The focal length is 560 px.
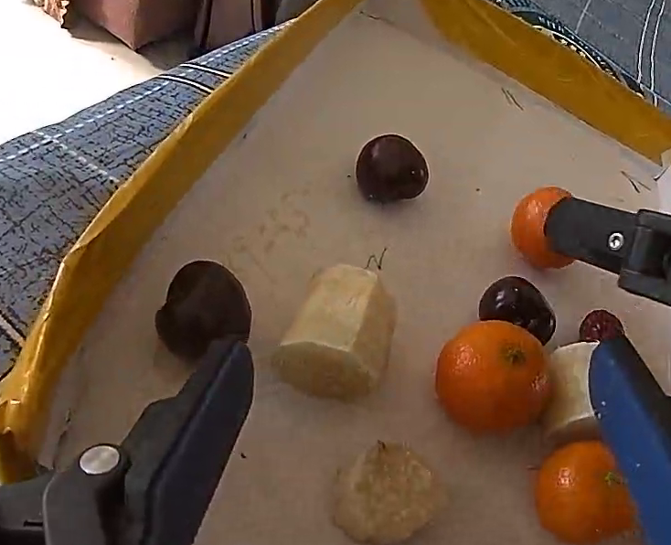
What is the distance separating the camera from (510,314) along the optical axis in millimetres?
189

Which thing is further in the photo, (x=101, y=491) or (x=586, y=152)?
(x=586, y=152)

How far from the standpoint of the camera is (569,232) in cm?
16.8

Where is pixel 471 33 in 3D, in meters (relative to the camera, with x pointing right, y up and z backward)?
(0.078, 0.140, -0.302)

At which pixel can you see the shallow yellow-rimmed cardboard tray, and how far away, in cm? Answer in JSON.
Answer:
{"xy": [134, 191], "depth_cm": 14.5}

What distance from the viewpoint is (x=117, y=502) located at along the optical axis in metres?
0.076

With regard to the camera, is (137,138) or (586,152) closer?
(137,138)

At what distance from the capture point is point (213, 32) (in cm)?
135.2

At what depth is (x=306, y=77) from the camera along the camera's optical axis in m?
0.250

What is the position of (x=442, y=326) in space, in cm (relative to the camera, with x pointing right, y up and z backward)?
(3.9, -2.0, -20.2)

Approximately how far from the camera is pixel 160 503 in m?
0.075

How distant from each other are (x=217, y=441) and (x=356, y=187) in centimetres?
15.0

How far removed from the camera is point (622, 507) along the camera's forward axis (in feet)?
0.478

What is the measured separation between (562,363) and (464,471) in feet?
0.165

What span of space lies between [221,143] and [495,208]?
127 mm

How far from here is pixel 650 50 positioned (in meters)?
0.480

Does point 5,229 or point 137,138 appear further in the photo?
point 137,138

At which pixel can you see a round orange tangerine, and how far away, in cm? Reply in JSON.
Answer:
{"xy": [494, 376], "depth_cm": 16.5}

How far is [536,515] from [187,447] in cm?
13.0
